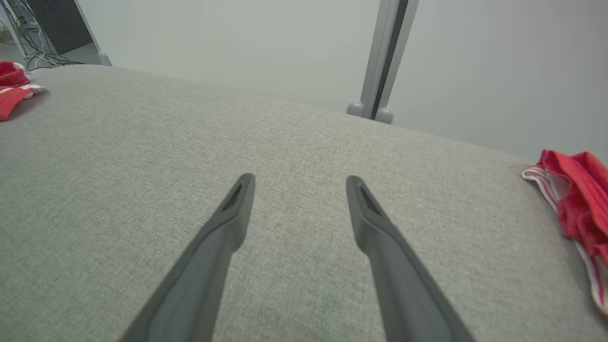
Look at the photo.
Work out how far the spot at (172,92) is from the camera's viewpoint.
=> Roughly 13.1 inches.
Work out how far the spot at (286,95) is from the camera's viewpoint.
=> Roughly 25.2 inches.
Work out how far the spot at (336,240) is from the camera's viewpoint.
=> Roughly 6.1 inches.
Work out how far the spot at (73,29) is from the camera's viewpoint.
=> Roughly 60.5 inches.
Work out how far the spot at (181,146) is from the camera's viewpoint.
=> Roughly 8.9 inches.
